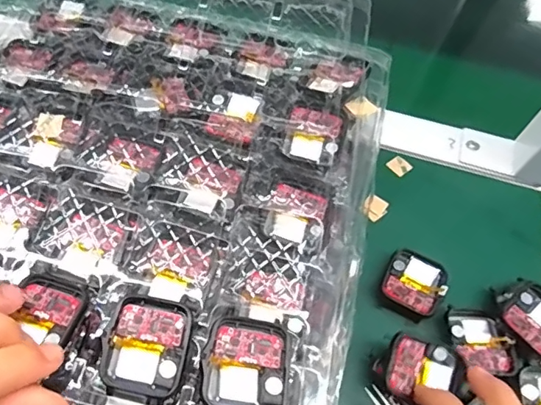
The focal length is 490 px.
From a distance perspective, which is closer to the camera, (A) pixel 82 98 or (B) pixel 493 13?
(A) pixel 82 98

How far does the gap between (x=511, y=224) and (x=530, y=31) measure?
47.4 cm

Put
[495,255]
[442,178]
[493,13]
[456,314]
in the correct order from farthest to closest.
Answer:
[493,13]
[442,178]
[495,255]
[456,314]

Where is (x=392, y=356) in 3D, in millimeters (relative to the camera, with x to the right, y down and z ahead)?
(69, 90, 296)

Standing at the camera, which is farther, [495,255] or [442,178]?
[442,178]

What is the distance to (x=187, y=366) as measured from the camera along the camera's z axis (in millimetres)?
210

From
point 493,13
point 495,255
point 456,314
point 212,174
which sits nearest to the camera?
point 212,174

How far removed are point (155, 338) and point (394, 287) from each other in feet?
0.591

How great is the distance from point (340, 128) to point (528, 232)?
176mm

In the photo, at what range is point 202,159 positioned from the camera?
0.277m

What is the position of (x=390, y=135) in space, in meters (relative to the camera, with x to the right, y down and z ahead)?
(0.095, -0.054, 0.420)

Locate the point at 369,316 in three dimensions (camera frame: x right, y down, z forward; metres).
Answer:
(0.063, 0.076, 0.334)

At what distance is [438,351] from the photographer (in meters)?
0.300

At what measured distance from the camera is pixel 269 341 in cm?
22.4

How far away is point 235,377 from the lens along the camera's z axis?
21.5 cm

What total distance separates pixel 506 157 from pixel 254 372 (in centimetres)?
29.7

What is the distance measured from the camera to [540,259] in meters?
0.372

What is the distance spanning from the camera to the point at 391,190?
393 mm

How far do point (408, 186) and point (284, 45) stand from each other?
14.9cm

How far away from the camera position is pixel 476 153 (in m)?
0.420

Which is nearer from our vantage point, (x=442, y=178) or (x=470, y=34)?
(x=442, y=178)

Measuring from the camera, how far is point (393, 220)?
0.377m
